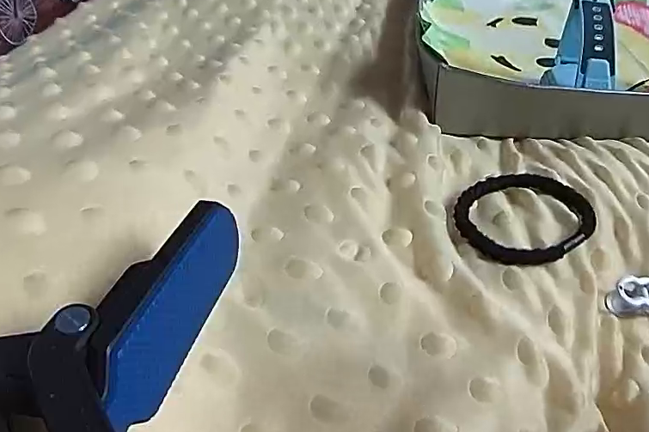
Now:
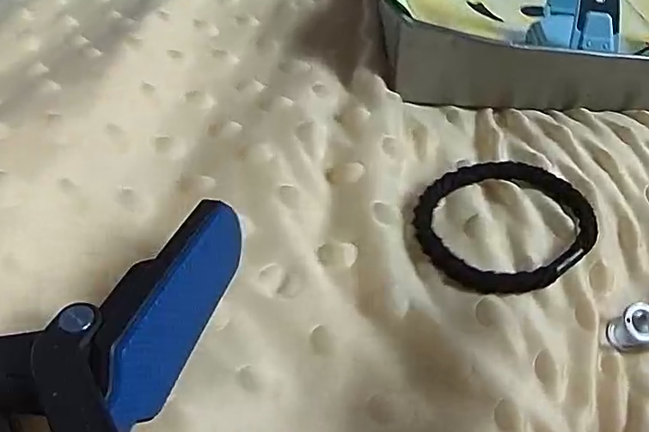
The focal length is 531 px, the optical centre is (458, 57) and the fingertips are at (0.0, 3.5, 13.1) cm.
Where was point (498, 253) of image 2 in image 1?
[518, 238]
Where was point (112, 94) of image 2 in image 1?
[213, 115]
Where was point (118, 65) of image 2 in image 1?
[215, 95]
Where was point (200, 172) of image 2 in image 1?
[287, 177]
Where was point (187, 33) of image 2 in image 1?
[264, 75]
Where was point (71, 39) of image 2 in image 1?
[168, 76]
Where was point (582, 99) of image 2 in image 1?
[585, 130]
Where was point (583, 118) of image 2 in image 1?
[586, 144]
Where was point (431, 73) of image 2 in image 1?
[463, 110]
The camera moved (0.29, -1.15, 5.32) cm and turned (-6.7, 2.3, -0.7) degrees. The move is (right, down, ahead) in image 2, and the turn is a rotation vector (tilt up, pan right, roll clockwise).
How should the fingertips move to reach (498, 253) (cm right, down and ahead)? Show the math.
In image 1: (518, 238)
Lens distortion: small
Without the rotation = (518, 238) rotated by (6.7, -2.3, 0.7) degrees = (493, 171)
Shift in y = 171 - 253 = -82 px
Pixels from centre = 171 - 57 = 114 px
Depth = (focal length * move down - pixels from centre * move ahead) / shift = (531 * (-1.15) - 114 * 5.32) / (-82) = (-610.65 - 606.48) / (-82) = -1217.13 / (-82) = 14.8 cm
Right of the camera: about 1.2 cm
Down from the camera: about 5.8 cm
From the fingertips = (right, down, depth) - fingertips = (1.2, 5.8, 14.8) - (0.0, 3.5, 13.1) = (1.2, 2.3, 1.7) cm
Is that point where the fingertips would close? no
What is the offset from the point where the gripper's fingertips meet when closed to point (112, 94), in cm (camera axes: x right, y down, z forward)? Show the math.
In image 1: (213, 115)
Lens distortion: too large to triangulate
Depth by eye: about 14.1 cm
Right of the camera: about -10.9 cm
Down from the camera: about 1.2 cm
From the fingertips = (right, down, depth) - fingertips = (-10.9, 1.2, 14.1) - (0.0, 3.5, 13.1) = (-10.9, -2.3, 1.0) cm
Is that point where the fingertips would close? no
